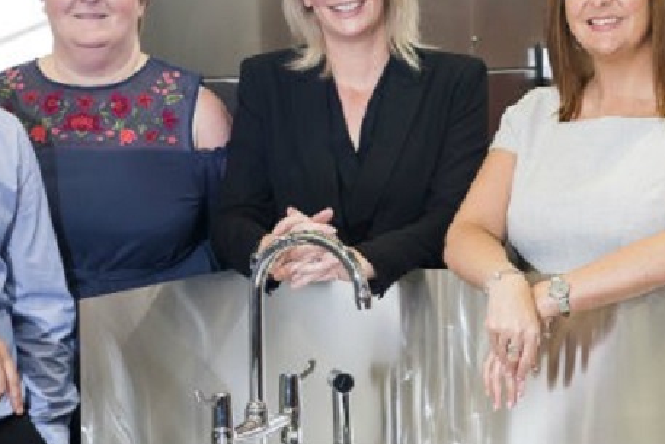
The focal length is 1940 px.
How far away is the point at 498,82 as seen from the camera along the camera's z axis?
4100 mm

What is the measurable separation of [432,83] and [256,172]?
32cm

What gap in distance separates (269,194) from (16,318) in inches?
21.6

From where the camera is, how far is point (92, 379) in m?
2.76

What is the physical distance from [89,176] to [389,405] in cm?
61

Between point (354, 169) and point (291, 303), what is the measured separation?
261mm

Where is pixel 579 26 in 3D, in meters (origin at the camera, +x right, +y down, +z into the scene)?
(0.37, -0.29, 2.88)

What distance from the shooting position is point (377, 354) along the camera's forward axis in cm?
292

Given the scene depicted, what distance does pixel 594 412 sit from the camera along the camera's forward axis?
2.77m

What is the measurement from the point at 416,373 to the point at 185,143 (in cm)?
58

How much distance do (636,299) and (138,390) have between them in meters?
0.73

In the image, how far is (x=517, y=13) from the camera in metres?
4.21

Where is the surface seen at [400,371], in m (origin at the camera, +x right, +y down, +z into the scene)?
(0.10, 0.22, 2.91)

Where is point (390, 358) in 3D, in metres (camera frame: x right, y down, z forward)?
(0.09, 0.21, 2.92)

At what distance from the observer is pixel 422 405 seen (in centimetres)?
290

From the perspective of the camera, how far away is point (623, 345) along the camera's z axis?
2737 millimetres

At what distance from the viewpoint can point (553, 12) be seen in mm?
2932

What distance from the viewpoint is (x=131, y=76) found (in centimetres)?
321
